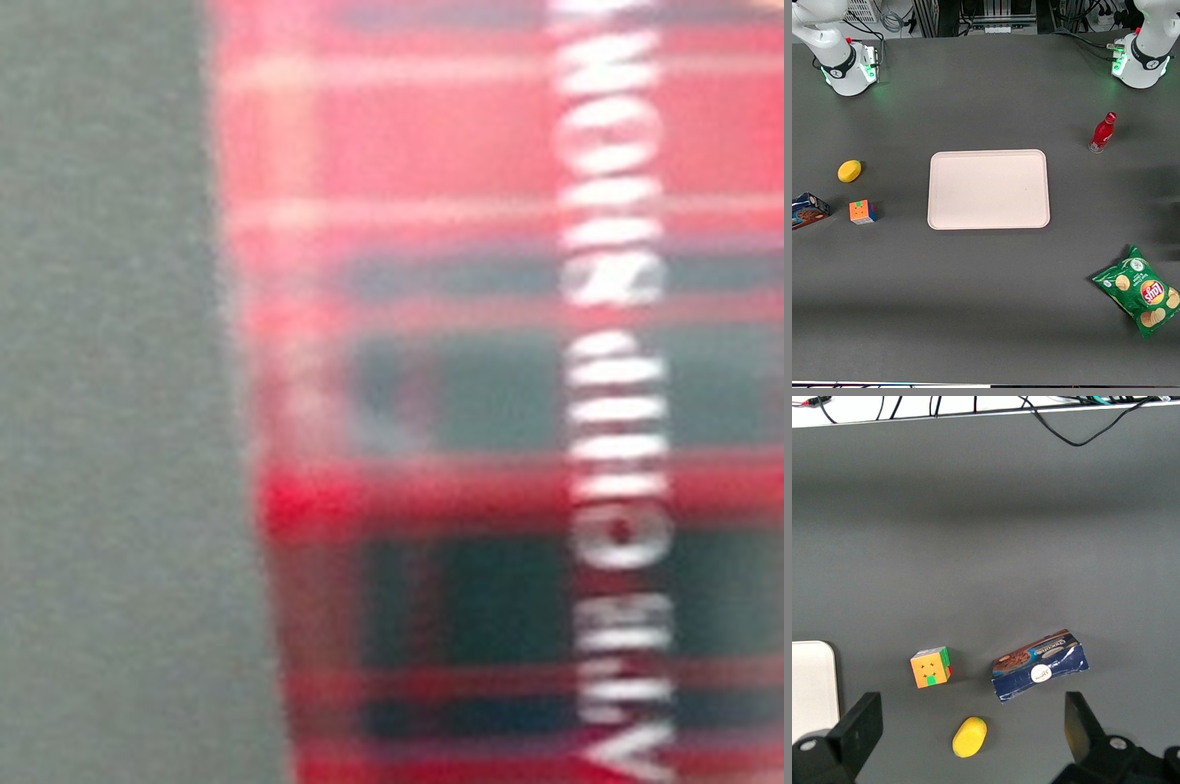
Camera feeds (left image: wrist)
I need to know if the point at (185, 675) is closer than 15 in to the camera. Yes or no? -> Yes.
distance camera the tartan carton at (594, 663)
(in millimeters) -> Approximately 84 mm.
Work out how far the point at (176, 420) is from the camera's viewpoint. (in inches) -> Approximately 7 in.
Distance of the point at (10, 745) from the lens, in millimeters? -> Approximately 188 mm.
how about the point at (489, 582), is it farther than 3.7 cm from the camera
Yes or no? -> Yes.
